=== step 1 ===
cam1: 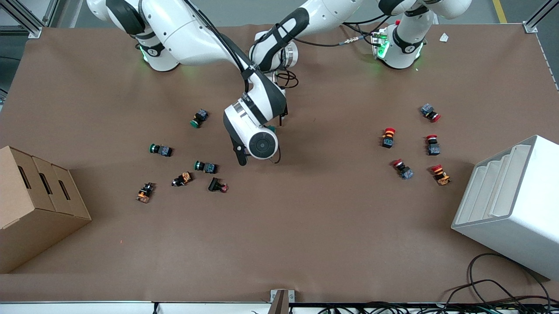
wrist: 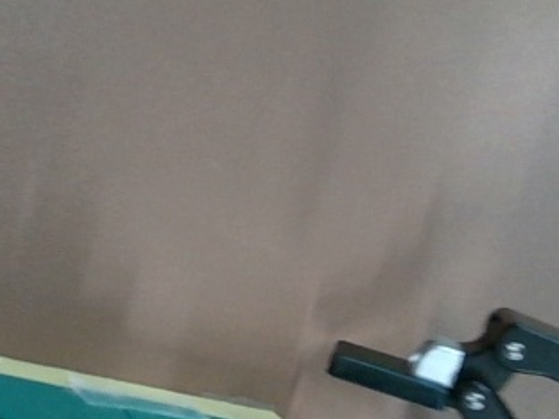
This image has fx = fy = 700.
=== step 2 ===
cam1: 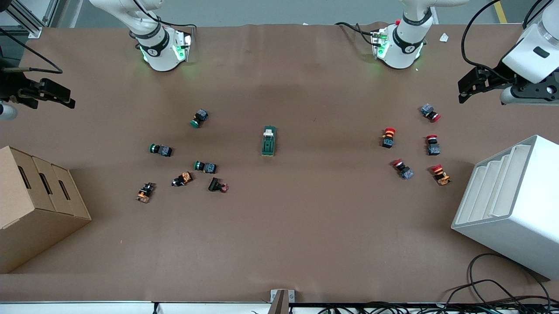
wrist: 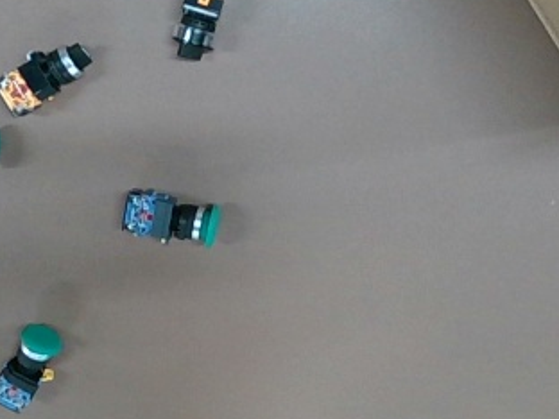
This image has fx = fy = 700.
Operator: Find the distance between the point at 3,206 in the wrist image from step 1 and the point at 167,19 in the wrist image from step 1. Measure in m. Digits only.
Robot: 0.071
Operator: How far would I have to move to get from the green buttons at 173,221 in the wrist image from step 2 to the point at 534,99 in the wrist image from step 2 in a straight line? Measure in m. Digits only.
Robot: 0.318
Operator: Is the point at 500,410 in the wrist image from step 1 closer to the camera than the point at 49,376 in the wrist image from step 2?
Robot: Yes
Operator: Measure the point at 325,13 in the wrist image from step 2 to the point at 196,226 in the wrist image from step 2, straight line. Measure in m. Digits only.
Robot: 0.204
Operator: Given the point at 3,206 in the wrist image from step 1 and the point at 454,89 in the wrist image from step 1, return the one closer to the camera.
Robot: point at 3,206 in the wrist image from step 1
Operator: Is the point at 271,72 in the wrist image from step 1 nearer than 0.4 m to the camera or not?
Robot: Yes
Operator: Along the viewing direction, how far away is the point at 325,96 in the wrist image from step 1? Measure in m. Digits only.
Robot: 0.231
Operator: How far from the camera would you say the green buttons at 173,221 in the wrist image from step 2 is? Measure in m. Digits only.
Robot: 0.579
